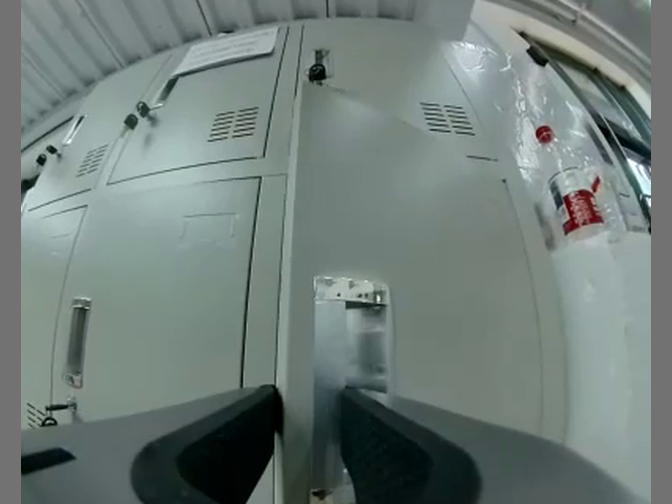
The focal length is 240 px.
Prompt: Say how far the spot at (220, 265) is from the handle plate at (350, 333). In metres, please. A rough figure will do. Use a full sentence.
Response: The distance separating the spot at (220, 265) and the handle plate at (350, 333) is roughly 0.16 m.

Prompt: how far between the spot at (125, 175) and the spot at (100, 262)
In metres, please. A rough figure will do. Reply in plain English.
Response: Straight-line distance, the spot at (125, 175) to the spot at (100, 262): 0.13 m.

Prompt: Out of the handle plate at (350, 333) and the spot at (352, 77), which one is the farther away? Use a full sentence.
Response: In terms of distance to the camera, between the handle plate at (350, 333) and the spot at (352, 77) the larger belongs to the spot at (352, 77).

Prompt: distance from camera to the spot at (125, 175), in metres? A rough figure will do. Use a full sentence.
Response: Measured from the camera, the spot at (125, 175) is 0.26 m away.

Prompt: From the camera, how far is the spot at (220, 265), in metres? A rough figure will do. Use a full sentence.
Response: Looking through the camera, the spot at (220, 265) is about 0.21 m away.

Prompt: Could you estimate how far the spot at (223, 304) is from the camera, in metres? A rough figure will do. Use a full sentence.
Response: In this image, the depth of the spot at (223, 304) is roughly 0.20 m.

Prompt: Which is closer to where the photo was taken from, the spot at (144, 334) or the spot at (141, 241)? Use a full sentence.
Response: The nearer to the camera, of the spot at (144, 334) and the spot at (141, 241), is the spot at (144, 334).

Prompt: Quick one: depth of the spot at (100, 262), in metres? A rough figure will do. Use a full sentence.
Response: The camera is separated from the spot at (100, 262) by 0.21 m.

